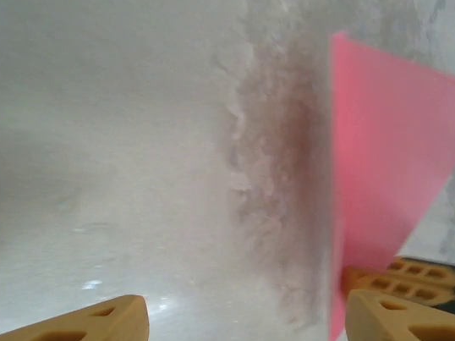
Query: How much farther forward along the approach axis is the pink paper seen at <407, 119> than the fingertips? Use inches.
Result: ~4.3in
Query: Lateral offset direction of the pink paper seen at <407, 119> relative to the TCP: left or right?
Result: Right
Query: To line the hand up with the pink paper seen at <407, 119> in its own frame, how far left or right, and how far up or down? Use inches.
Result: Right 3.5in, then up 1.0in
